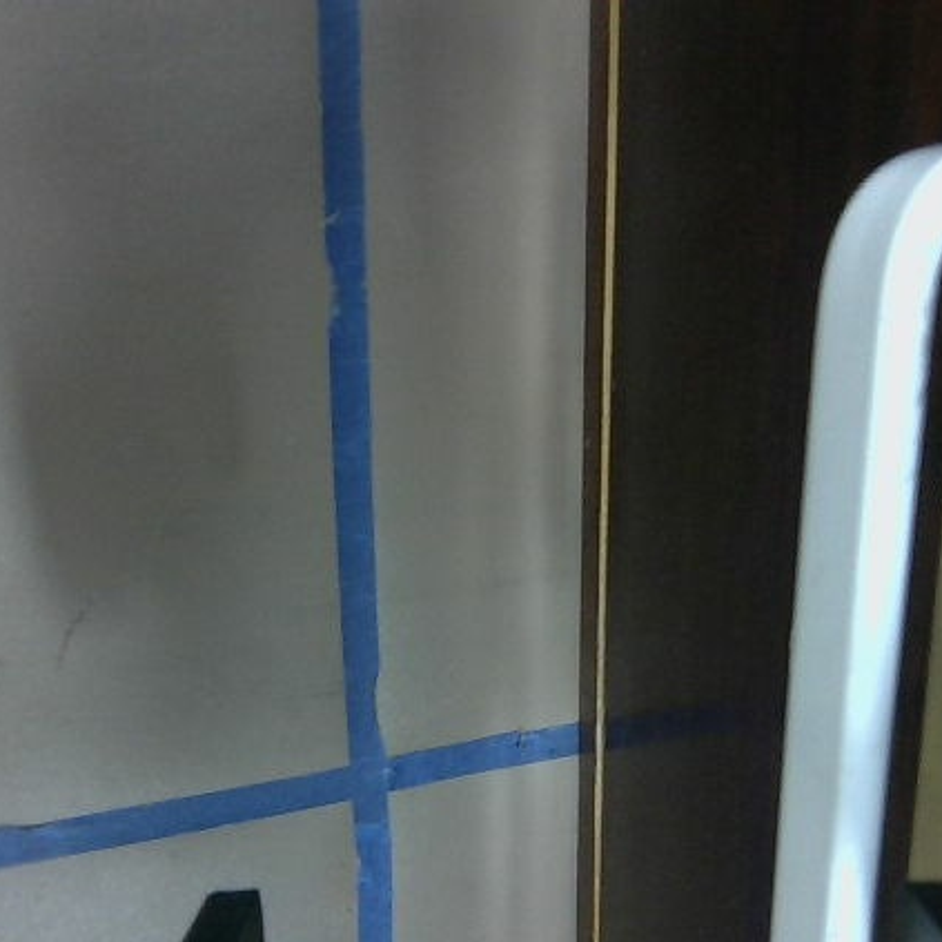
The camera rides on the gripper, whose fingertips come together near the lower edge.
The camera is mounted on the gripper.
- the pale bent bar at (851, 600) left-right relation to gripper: Right.
